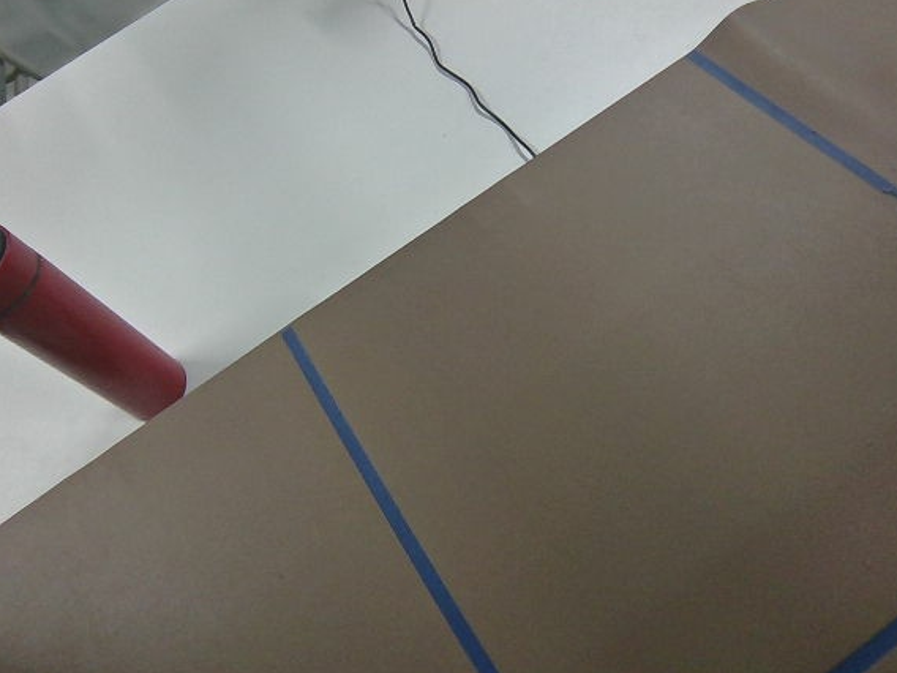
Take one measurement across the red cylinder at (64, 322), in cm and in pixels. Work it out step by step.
Actual size ≈ 6.2 cm
Endpoints: (40, 356), (87, 293)
Size in the image = √((87 - 40)² + (356 - 293)²) = 79 px
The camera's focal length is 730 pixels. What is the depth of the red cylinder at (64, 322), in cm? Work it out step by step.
Distance = focal length · actual size / size in the image = 730 · 6.2 / 79 = 57.3 cm
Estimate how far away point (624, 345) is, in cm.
49.6
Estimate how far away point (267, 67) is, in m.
0.903
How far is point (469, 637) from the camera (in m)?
0.431
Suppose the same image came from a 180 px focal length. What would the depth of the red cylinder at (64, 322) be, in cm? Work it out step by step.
Distance = focal length · actual size / size in the image = 180 · 6.2 / 79 = 14.1 cm
